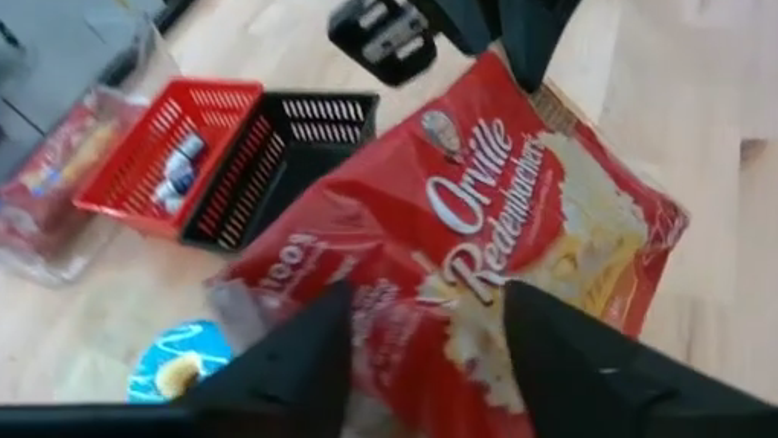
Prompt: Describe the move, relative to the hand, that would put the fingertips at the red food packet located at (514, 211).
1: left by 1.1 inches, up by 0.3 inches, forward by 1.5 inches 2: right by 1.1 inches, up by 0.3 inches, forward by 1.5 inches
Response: 2

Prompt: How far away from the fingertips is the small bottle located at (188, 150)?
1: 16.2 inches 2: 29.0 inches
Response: 1

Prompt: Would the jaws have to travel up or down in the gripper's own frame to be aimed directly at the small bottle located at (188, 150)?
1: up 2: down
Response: 2

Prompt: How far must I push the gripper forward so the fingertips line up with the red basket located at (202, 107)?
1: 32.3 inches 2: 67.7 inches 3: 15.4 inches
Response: 3

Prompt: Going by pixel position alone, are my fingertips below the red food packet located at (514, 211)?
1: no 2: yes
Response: 2

